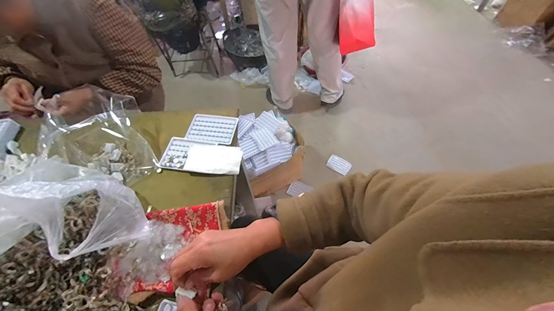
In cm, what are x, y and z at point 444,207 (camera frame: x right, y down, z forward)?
(14.1, 4.4, 19.9)

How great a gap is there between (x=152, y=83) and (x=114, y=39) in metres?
0.162

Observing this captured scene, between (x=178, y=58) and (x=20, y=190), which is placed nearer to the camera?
(x=20, y=190)

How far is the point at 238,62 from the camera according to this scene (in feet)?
5.667

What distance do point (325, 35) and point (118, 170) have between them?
43.66 inches

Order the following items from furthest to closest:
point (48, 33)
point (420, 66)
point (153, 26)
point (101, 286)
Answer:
point (420, 66)
point (153, 26)
point (48, 33)
point (101, 286)

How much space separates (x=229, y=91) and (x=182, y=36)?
0.460m

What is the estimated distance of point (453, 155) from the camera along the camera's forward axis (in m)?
1.293

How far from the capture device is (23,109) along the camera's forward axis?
67.9cm

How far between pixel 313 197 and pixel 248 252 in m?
0.131

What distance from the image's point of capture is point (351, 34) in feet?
3.500

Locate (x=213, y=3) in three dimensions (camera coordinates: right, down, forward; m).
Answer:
(-0.640, -1.543, 2.398)

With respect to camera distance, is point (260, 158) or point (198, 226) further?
point (260, 158)

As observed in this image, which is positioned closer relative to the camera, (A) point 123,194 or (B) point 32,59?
(A) point 123,194

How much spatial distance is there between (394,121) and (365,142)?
24.4cm

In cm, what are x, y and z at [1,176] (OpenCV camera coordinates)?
(-68.1, 5.2, 58.4)

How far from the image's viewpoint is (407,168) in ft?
4.470

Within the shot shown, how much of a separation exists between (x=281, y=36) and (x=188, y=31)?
688 millimetres

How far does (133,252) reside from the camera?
17.62 inches

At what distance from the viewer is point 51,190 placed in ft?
1.226

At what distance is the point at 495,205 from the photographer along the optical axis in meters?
0.174

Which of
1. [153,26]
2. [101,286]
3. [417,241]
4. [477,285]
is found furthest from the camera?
[153,26]

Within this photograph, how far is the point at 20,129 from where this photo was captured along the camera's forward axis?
659 mm
